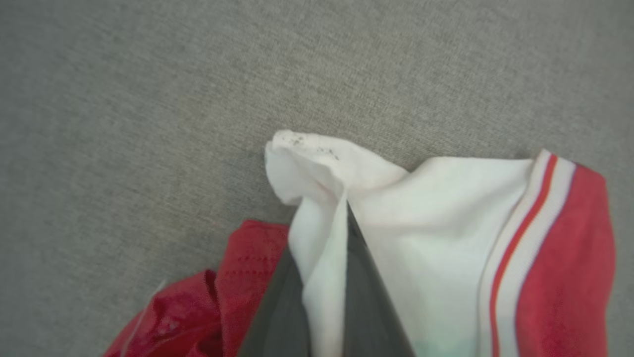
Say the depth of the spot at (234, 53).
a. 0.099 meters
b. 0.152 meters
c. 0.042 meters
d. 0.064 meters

a.

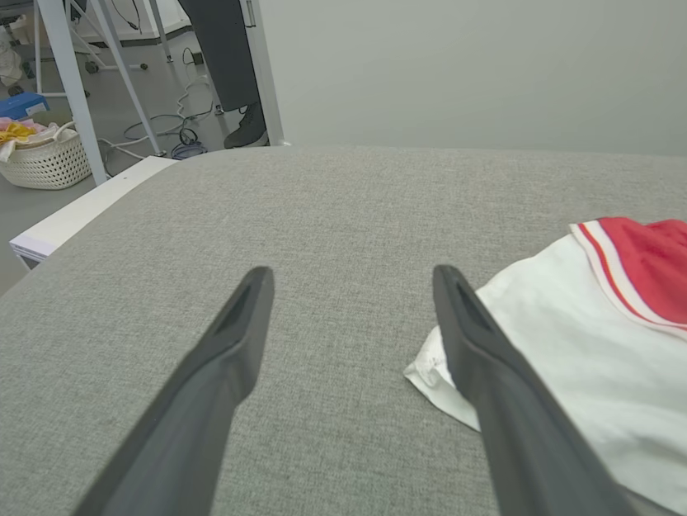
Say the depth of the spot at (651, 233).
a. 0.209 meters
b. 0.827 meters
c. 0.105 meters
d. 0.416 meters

a.

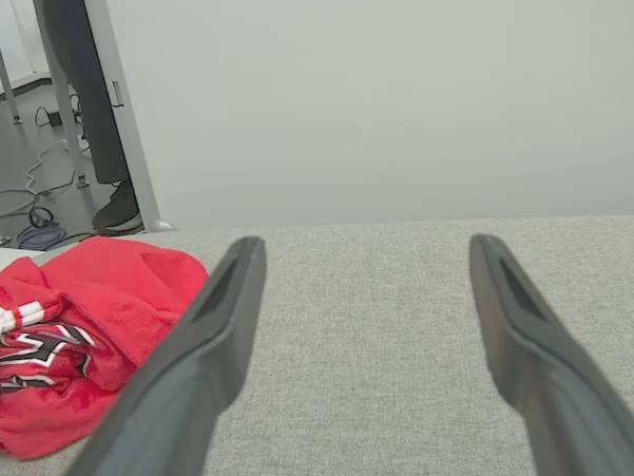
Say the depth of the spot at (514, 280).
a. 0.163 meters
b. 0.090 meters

b.

